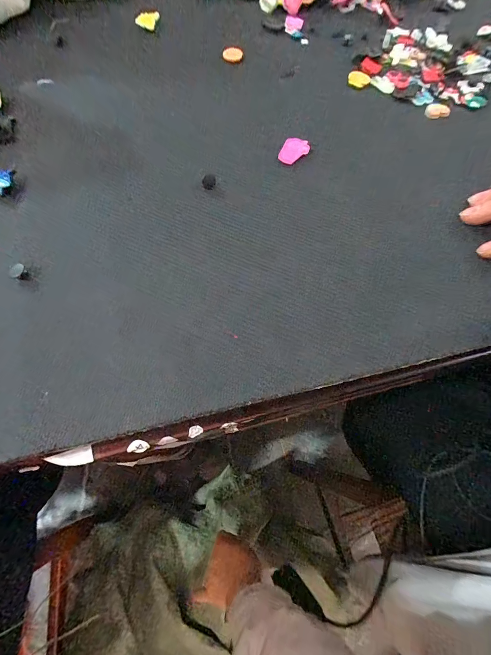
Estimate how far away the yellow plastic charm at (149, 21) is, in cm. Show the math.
Edge pixels: (134, 19), (159, 19)
Actual span ~ 2.9 cm
Span in the image = 159 - 134 = 25 px
Focal length ~ 310 px
Depth = focal length * actual span / span in the image = 310 * 2.9 / 25 = 36.0 cm
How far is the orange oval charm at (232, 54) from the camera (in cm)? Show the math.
Edge pixels: (222, 55), (243, 55)
Actual span ~ 2.5 cm
Span in the image = 243 - 222 = 21 px
Depth = focal length * actual span / span in the image = 310 * 2.5 / 21 = 36.9 cm
